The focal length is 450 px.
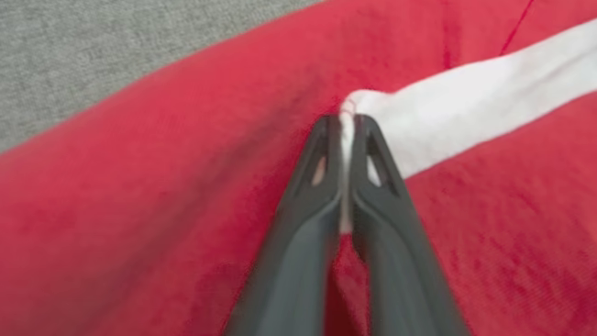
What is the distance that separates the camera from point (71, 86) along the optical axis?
112 millimetres

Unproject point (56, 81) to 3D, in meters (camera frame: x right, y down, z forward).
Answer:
(-0.059, -0.022, 0.112)

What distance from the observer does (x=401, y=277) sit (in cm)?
6.8

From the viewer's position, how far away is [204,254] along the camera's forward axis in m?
0.098

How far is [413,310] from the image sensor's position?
6.4 centimetres

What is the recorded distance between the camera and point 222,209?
0.322ft

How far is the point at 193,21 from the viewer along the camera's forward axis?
124 millimetres

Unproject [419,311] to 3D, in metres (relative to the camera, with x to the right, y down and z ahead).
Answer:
(0.017, 0.020, 0.064)

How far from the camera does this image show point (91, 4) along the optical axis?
0.121m

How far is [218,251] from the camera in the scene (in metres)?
0.098

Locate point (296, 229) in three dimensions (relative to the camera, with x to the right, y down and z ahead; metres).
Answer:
(0.000, 0.010, 0.075)

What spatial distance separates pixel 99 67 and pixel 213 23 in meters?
0.032

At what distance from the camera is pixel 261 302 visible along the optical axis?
0.212 feet

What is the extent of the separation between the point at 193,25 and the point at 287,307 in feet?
0.287
